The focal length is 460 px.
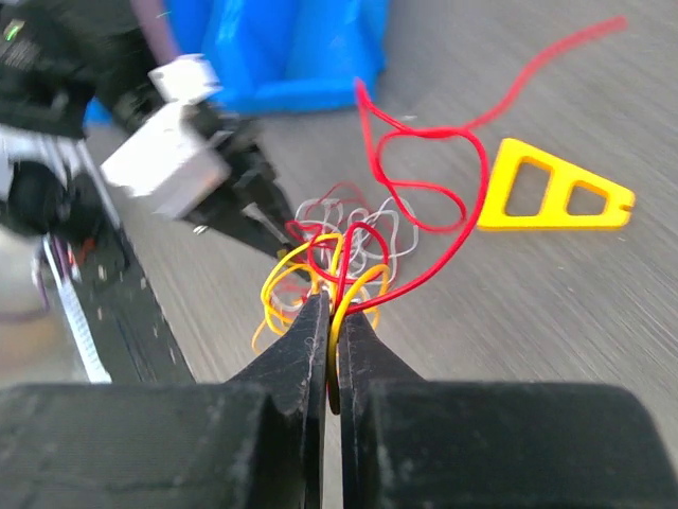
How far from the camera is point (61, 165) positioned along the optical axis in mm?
708

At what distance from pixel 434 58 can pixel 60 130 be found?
0.402 meters

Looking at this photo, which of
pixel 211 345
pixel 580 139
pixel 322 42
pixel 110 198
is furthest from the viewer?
pixel 110 198

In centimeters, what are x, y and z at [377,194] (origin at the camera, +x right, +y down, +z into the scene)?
(4.3, -6.6, 51.0)

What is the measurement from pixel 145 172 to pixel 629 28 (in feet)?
1.643

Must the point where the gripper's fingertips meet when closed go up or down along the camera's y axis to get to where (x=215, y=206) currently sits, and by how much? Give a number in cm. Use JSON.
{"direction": "up", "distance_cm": 4.7}

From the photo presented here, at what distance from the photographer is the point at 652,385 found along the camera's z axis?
1.219 ft

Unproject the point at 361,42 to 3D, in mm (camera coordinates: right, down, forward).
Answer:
(23, -217, 470)

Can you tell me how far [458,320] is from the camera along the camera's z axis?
44.1 centimetres

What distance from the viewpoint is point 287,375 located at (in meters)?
0.083

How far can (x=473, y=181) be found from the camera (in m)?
0.475

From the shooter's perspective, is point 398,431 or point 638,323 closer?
point 398,431

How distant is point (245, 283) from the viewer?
0.537 m

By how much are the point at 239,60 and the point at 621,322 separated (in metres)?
0.468

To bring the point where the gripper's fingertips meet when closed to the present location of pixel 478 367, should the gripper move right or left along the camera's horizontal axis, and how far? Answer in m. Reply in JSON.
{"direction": "right", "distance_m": 0.131}

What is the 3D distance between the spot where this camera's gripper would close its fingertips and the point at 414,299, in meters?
0.323

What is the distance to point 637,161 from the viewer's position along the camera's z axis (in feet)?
1.392

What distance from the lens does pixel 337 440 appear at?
0.450 m

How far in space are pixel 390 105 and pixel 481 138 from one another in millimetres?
117

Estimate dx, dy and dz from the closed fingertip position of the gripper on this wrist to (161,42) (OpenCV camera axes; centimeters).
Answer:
(-10.1, -13.9, 11.4)

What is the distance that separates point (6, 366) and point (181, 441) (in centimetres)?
76.0

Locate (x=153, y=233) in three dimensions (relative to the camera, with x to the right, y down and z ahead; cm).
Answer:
(-24.7, -2.7, 60.9)

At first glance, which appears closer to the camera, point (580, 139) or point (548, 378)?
point (548, 378)

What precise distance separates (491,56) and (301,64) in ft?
0.785

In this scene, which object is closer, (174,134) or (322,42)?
(174,134)

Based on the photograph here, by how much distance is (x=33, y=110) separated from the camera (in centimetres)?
28.9

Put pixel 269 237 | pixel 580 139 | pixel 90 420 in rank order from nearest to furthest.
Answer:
pixel 90 420 → pixel 269 237 → pixel 580 139
